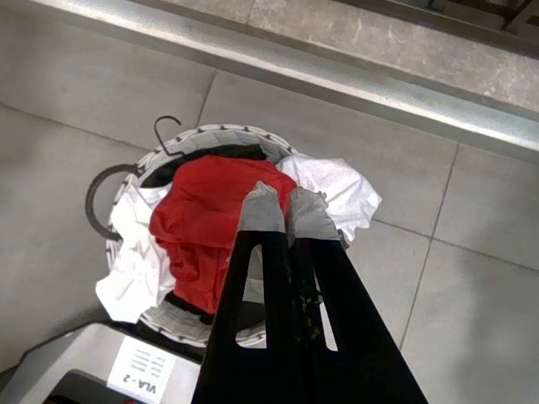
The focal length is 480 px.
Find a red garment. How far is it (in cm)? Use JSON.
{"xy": [195, 219], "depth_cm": 69.1}
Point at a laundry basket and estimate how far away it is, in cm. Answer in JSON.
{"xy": [168, 319], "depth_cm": 79.9}
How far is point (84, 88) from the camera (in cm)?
115.9
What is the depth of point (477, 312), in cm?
107.4
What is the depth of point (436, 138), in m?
1.112
